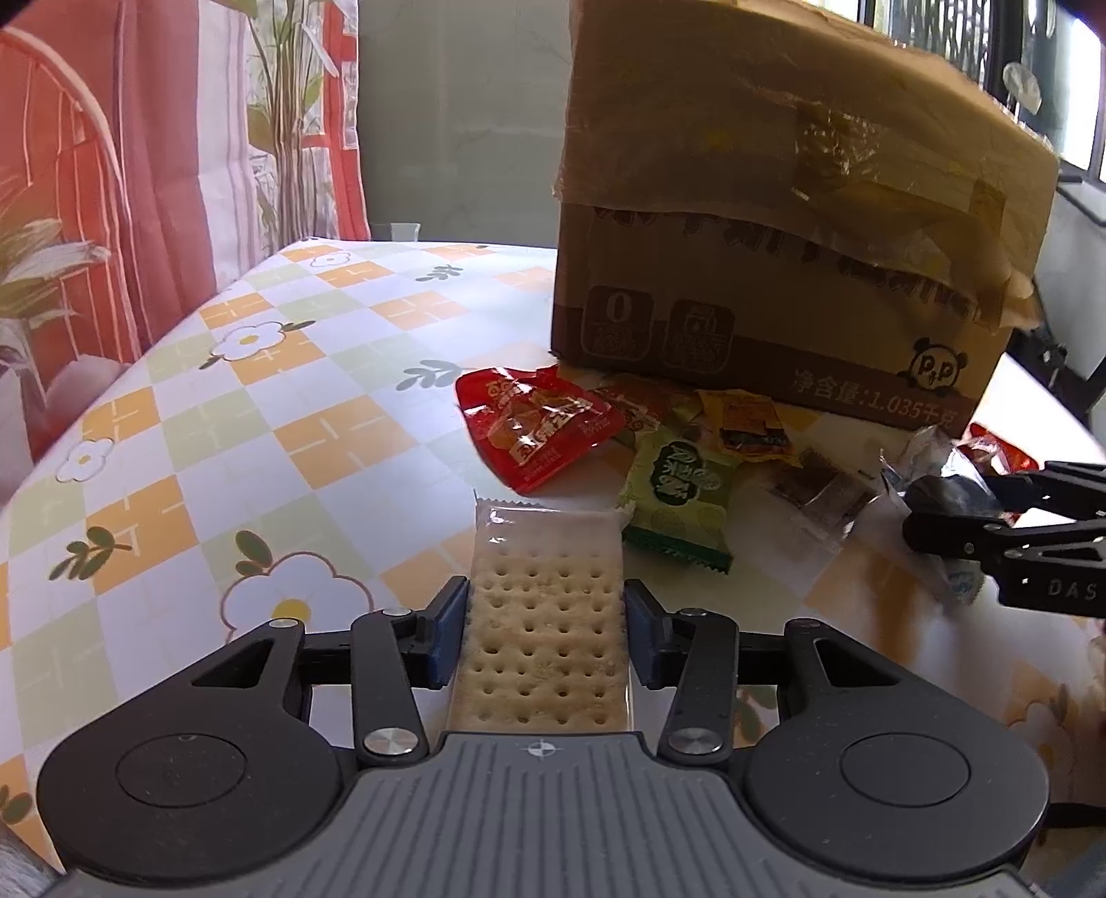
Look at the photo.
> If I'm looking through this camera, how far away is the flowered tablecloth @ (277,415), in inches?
9.7 inches
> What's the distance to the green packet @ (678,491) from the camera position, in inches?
7.7 inches
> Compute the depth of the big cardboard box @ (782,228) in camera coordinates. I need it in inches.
8.5 inches
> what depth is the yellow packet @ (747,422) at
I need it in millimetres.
247 millimetres
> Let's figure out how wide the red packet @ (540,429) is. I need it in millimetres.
57 millimetres
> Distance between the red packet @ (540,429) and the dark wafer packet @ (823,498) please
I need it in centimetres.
14.0 centimetres
